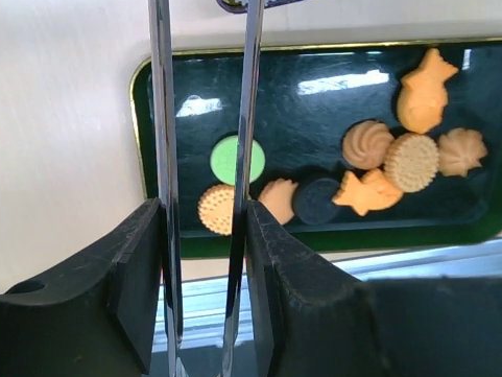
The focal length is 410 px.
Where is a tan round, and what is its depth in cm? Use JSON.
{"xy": [411, 159], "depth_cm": 32.4}
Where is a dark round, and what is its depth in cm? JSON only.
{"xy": [314, 208], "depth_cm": 34.1}
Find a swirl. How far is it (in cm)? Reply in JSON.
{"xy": [367, 141], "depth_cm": 32.4}
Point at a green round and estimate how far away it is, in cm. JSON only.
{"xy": [223, 154], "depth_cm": 33.1}
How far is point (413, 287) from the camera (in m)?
0.033
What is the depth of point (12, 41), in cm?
30.0
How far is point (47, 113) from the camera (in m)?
0.325
